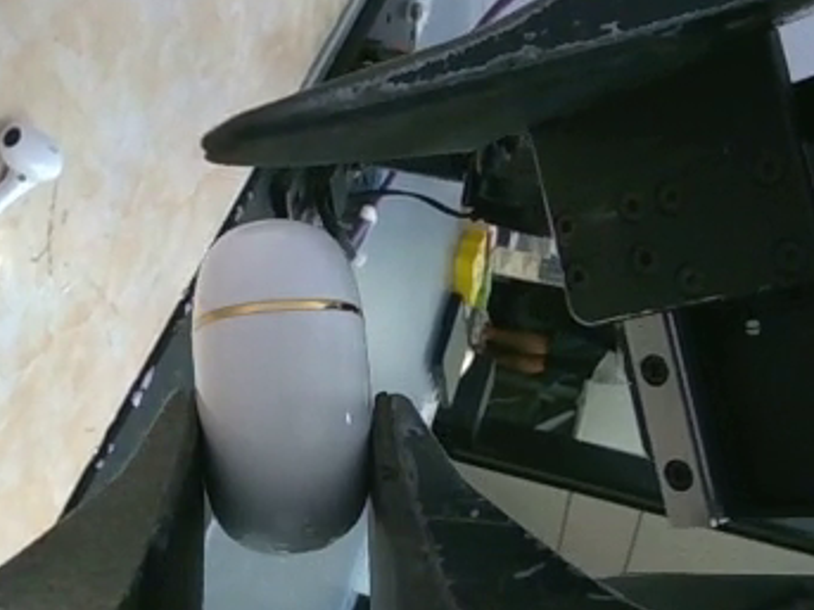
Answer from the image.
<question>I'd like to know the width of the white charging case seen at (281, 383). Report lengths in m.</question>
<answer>roughly 0.02 metres</answer>
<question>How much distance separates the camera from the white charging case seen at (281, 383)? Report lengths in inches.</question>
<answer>roughly 5 inches</answer>
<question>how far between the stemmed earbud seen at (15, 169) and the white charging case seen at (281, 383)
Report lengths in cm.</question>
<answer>roughly 17 centimetres</answer>
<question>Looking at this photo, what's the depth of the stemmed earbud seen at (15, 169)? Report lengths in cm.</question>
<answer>roughly 27 centimetres</answer>
